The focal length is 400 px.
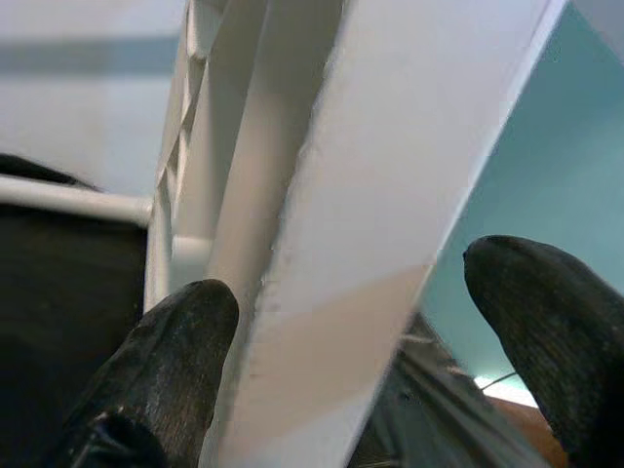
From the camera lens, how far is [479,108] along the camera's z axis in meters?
0.081

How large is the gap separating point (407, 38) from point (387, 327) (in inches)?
2.62

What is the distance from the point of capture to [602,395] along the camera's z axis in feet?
0.200

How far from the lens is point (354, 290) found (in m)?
0.095

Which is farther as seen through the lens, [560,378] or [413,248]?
[413,248]

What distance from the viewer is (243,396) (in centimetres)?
10.7

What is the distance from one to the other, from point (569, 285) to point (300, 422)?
0.080 metres

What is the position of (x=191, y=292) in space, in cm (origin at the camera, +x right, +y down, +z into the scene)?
(-2.8, 1.5, 9.1)

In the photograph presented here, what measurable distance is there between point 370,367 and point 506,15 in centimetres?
8.7

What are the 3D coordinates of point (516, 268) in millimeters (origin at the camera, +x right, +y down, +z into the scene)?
(42, 8, 82)

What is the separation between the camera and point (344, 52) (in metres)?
0.076

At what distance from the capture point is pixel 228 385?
10.6 centimetres

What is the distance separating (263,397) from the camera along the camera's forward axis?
0.353 feet

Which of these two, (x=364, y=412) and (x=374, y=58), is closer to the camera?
(x=374, y=58)

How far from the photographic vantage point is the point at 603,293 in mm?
68

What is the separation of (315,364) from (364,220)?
0.042 metres

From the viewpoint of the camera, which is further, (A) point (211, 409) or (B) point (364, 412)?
(B) point (364, 412)

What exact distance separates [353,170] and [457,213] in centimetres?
2.7

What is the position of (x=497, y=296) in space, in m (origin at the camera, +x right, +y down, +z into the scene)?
(0.041, 0.015, 0.086)

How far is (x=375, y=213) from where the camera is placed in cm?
8.7

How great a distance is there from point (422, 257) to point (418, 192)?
0.016 m
